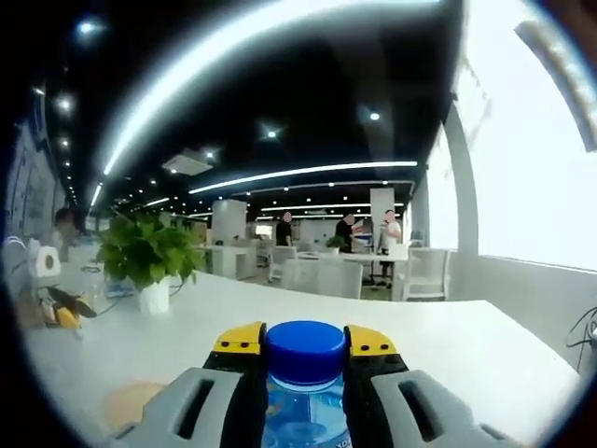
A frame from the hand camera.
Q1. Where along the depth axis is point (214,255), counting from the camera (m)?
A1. 3.869 metres.

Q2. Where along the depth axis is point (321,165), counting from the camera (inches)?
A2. 153.0 inches.

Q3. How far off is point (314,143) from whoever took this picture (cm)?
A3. 316.8 centimetres.

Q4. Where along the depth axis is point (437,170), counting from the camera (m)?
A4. 2.684 metres.

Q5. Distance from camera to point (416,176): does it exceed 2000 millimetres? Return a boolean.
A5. True

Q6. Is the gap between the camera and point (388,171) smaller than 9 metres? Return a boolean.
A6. True

